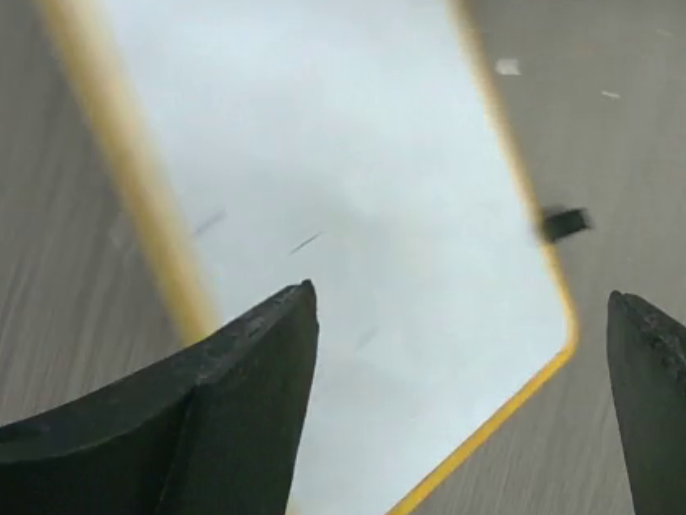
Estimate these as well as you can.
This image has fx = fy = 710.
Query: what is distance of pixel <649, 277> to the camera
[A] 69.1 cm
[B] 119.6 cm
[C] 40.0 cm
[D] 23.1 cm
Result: C
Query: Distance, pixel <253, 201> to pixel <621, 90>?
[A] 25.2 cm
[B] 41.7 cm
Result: A
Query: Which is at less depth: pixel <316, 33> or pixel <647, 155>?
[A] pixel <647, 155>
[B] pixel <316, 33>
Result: B
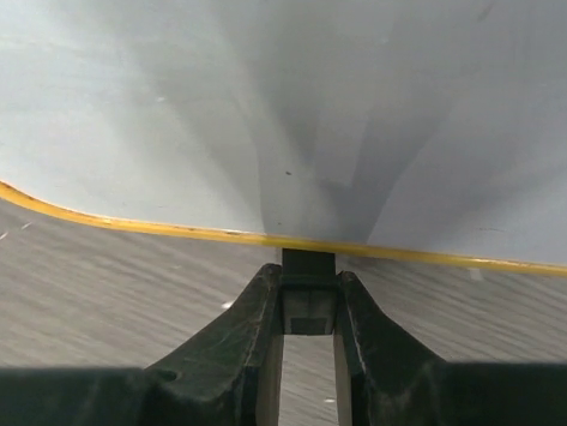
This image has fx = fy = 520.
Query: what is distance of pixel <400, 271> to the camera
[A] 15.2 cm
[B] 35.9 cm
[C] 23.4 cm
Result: A
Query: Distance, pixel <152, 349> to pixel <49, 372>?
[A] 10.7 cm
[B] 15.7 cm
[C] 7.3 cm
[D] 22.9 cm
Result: B
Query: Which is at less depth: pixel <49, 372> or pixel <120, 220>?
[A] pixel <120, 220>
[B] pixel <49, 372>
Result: B
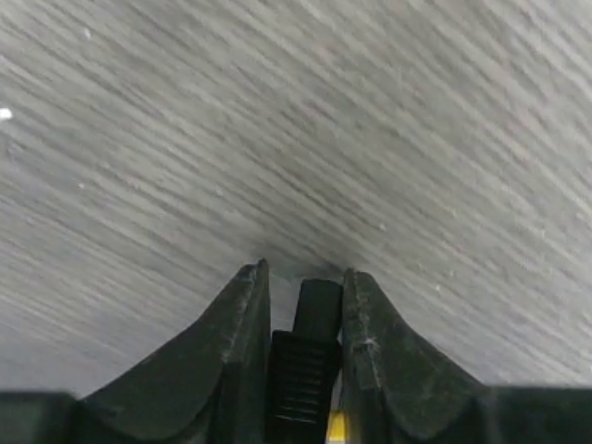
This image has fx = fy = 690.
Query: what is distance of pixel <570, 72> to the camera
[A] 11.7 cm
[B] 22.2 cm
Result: A
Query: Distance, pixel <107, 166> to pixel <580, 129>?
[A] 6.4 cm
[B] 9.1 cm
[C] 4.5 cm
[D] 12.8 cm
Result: B
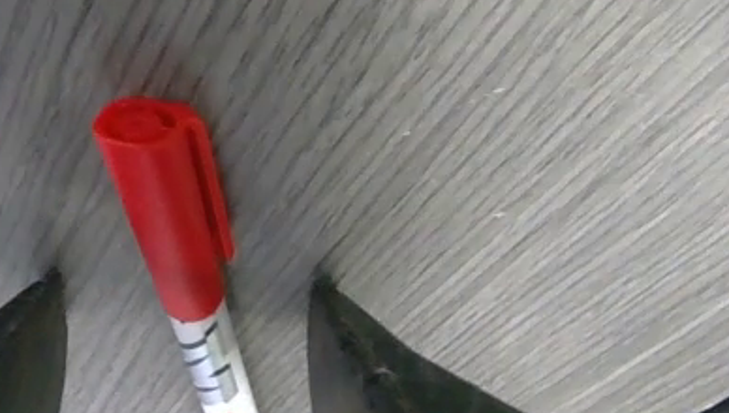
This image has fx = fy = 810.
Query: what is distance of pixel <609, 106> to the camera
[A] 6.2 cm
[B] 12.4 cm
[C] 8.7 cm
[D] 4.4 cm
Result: B
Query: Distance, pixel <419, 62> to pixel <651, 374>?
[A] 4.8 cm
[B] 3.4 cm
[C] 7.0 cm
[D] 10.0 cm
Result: D
